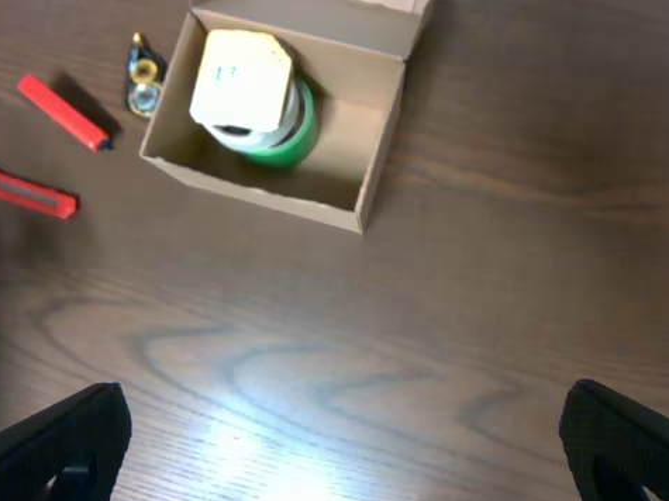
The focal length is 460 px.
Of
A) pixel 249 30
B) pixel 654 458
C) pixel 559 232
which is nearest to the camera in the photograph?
pixel 654 458

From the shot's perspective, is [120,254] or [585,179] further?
[120,254]

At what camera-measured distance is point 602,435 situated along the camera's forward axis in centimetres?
7.9

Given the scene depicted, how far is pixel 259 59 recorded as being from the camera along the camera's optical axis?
38.1 centimetres

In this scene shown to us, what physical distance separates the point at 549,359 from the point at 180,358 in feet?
1.162

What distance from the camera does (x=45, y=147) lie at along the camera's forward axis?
0.496 metres

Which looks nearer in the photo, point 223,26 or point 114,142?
point 223,26

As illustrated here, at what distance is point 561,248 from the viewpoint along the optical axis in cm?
43.3

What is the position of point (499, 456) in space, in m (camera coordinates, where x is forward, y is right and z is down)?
(0.415, 0.151, 0.189)

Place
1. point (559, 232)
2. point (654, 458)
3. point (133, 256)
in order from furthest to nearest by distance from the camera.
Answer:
point (133, 256) → point (559, 232) → point (654, 458)

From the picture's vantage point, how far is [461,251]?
44.2 centimetres

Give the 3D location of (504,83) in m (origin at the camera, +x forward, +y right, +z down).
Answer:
(0.459, 0.173, -0.169)

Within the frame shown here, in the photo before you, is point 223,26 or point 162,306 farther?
point 162,306

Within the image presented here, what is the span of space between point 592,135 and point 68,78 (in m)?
0.556

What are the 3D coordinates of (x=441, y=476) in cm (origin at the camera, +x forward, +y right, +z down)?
(41.7, 9.9, 20.8)

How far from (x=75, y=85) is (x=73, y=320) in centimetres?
25.6

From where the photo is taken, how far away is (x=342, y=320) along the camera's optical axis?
17.47 inches

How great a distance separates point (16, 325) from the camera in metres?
0.474

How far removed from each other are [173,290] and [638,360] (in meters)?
0.449

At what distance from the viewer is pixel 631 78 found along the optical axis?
0.447 m

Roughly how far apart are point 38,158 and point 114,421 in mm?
506

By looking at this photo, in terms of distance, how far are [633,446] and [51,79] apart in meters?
0.606

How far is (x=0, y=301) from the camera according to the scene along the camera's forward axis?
1.571 feet
